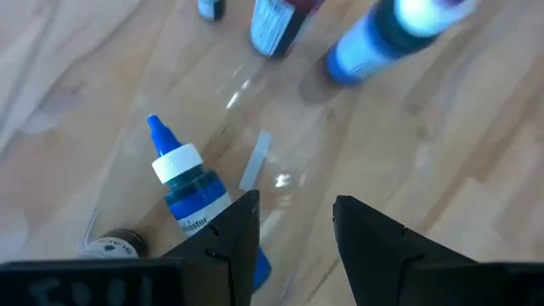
side shift to align with the blue-labelled bottle @ (x=197, y=198): left: 5.5 cm
the blue-labelled bottle @ (x=197, y=198) depth along approach from the jaw tips: 4.6 cm
